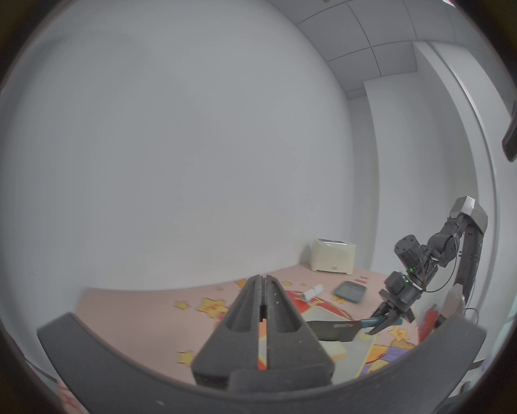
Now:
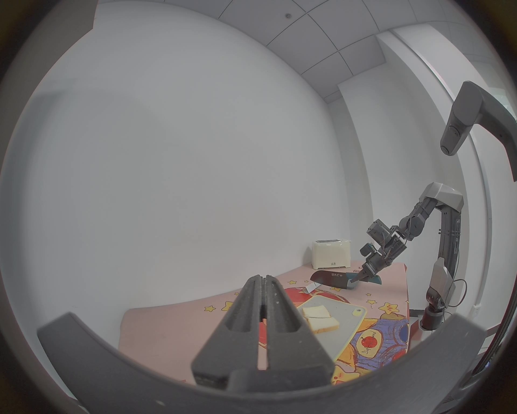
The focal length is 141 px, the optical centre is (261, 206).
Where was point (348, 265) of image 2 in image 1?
[350, 272]
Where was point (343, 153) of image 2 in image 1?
[357, 153]
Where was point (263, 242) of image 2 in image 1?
[261, 231]
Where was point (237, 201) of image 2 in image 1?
[238, 176]
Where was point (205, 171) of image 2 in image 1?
[204, 132]
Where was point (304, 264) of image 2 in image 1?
[301, 263]
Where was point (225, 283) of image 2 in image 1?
[208, 273]
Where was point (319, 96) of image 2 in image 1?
[342, 90]
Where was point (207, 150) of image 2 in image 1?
[211, 109]
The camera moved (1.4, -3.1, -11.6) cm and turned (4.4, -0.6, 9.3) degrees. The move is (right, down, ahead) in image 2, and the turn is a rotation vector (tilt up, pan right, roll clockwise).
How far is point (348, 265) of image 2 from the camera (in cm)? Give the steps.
Same point in image 1: (350, 272)
Lens distortion: too large to triangulate
Estimated depth ~ 71.0 cm
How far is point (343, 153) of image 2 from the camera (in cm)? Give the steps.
Same point in image 1: (357, 153)
Lens distortion: too large to triangulate
Estimated depth ~ 172.6 cm
